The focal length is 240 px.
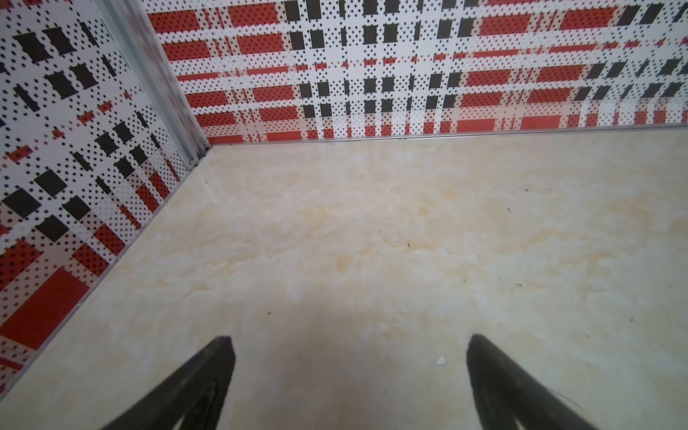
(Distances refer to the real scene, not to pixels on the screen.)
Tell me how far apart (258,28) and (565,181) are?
465mm

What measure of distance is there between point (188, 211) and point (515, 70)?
1.744 ft

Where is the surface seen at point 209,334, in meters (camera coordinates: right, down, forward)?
(-0.117, 0.096, 0.203)

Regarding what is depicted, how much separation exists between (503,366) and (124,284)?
1.056 ft

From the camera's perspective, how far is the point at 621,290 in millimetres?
207

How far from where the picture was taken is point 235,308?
0.715 ft

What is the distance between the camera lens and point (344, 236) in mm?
269

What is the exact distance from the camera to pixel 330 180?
342mm

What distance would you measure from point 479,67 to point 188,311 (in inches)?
19.62

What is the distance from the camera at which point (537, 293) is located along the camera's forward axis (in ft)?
0.688

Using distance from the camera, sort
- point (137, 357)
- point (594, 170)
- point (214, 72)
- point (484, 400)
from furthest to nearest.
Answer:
point (214, 72) > point (594, 170) > point (137, 357) > point (484, 400)

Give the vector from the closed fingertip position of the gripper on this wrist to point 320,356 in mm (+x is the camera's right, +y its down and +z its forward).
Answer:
(-21, 52, 92)

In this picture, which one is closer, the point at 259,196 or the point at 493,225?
the point at 493,225

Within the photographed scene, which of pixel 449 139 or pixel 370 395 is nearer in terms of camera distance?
pixel 370 395

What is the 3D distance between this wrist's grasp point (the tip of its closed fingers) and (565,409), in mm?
65

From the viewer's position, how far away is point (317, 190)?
1.079 feet

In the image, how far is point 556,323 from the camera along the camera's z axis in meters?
0.192

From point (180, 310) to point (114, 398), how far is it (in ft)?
0.209

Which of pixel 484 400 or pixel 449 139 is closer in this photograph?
pixel 484 400

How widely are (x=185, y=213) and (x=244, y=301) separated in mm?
164

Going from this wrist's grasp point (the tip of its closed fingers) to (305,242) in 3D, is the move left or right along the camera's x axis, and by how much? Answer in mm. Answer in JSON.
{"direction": "left", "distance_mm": 47}

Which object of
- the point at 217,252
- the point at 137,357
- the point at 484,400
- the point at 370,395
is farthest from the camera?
the point at 217,252

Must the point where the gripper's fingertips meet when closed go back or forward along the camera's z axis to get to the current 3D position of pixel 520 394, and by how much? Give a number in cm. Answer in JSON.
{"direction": "back", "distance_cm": 2.8}

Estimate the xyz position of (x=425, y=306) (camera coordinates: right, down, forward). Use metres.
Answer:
(0.066, 0.075, 0.208)

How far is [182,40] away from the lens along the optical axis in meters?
0.364

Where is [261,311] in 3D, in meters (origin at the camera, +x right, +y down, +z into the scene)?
(-0.078, 0.082, 0.213)

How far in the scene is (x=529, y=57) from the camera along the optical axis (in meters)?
0.380
